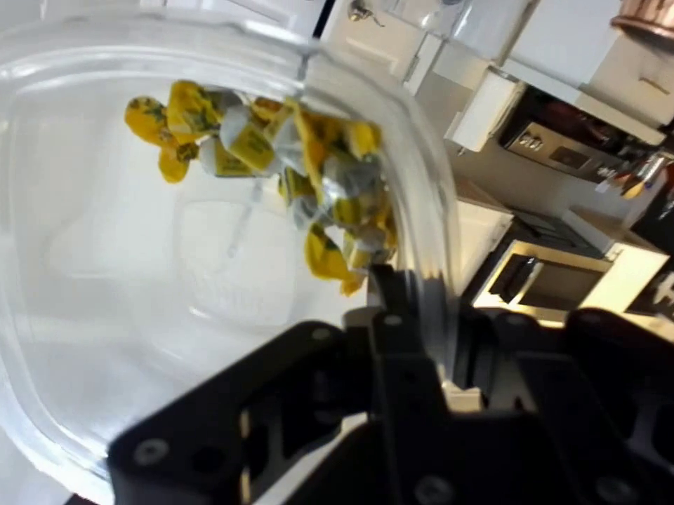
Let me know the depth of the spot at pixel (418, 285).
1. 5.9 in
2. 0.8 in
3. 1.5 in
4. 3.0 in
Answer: 1
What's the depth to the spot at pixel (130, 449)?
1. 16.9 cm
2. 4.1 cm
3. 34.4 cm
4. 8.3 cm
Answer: 4
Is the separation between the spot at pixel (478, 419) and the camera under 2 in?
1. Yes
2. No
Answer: 2
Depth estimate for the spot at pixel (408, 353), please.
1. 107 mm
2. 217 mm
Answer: 1
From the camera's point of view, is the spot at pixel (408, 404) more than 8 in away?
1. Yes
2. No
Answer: 2
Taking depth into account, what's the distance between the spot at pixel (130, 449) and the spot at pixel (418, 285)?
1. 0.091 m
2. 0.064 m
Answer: 1
